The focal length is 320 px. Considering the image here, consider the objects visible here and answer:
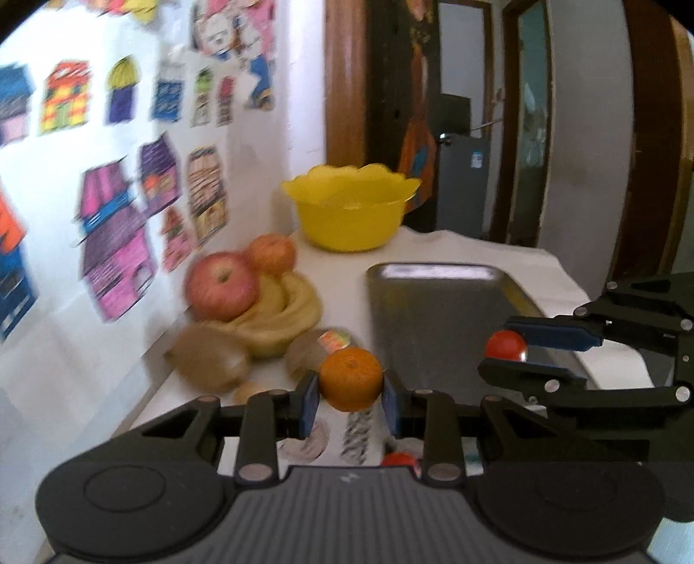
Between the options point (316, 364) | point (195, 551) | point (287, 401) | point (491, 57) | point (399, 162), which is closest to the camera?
point (195, 551)

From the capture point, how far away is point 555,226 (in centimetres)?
133.7

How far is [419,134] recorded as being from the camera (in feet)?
3.38

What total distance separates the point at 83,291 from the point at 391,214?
0.40m

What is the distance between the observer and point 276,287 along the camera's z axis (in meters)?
0.35

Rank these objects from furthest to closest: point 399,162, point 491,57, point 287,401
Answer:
point 491,57, point 399,162, point 287,401

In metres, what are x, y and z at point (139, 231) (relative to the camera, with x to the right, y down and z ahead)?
(-0.166, -0.056, 0.212)

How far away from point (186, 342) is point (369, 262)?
0.31 m

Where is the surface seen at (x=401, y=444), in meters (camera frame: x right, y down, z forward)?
(0.036, 0.097, 0.203)

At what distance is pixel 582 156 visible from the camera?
1014 millimetres

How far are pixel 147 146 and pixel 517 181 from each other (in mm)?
2455

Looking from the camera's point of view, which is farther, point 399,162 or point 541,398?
point 399,162

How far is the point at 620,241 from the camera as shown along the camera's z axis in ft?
2.45

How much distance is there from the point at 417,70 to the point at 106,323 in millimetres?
1147

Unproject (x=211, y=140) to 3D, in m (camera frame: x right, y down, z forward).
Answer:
(-0.150, -0.176, 0.295)

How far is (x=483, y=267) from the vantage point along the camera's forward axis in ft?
1.42

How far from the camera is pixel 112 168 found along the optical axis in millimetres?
168

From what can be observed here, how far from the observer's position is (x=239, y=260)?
0.981ft

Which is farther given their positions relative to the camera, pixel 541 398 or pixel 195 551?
pixel 541 398

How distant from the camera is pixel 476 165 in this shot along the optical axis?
5.665ft

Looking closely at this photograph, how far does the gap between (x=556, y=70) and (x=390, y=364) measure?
1.76 metres

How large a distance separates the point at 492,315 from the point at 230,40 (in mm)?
461

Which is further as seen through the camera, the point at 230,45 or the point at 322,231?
the point at 322,231
